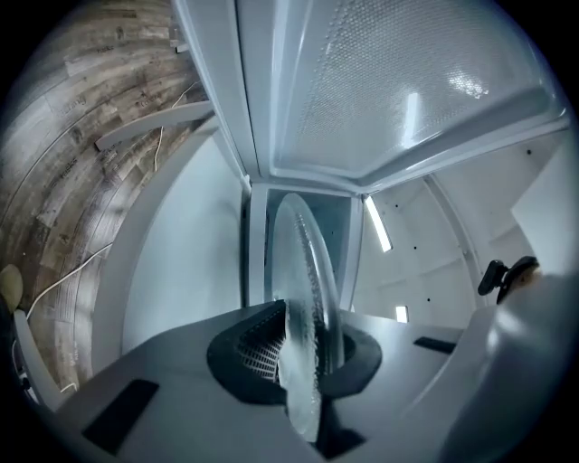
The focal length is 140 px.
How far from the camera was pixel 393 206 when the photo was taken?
102.04 inches

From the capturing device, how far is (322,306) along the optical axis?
6.7cm

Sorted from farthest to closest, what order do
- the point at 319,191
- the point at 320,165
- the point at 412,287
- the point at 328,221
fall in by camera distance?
the point at 412,287, the point at 328,221, the point at 319,191, the point at 320,165

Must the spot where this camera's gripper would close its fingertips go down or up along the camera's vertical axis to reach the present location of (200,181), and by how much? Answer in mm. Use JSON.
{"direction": "up", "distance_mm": 98}

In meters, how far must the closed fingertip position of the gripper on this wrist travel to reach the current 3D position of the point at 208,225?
0.11

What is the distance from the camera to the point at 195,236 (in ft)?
0.35

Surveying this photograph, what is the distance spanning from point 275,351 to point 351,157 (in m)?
0.23

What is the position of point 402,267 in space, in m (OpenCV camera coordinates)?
(2.342, 0.735, 2.333)

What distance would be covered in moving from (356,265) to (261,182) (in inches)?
10.24

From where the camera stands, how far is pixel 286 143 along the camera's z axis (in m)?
0.14

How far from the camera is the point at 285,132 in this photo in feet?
0.40

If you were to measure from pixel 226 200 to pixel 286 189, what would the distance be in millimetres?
113

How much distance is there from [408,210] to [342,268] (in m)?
3.02

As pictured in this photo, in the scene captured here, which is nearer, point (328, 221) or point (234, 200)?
point (234, 200)

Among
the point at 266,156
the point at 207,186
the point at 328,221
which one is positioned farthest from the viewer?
the point at 328,221

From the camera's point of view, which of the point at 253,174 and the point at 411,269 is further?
the point at 411,269

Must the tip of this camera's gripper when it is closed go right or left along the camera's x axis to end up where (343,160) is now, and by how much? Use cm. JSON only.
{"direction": "right", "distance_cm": 6.5}

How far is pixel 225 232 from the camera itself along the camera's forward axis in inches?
7.22

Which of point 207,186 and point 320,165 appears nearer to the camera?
point 207,186

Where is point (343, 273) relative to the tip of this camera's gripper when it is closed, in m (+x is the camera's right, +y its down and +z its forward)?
(0.109, 0.038, 0.171)

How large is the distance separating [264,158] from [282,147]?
0.086ft

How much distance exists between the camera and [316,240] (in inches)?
3.27

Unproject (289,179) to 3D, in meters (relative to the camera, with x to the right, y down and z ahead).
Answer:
(0.000, -0.085, 0.213)

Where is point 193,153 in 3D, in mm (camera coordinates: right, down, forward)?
(-75, -61, 84)

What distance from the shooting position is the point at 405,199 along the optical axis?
7.446 ft

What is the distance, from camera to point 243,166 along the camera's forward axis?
6.85 inches

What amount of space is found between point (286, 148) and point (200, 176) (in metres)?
0.10
